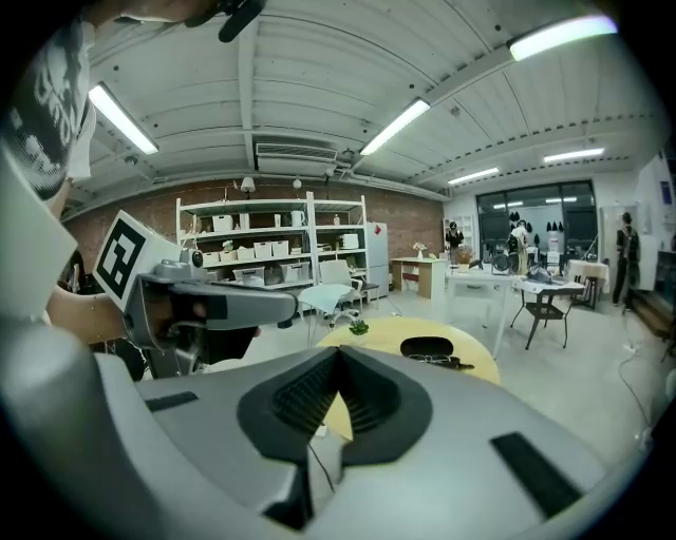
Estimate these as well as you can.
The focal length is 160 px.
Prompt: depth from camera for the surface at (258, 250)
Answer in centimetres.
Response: 210 cm

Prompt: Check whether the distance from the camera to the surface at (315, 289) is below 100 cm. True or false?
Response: false

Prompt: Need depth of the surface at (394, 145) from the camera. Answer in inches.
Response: 92 in

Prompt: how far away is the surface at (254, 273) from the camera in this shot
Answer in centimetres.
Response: 203 cm

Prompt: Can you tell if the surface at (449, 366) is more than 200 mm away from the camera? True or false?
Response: true

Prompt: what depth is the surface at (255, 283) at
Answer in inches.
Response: 81 in

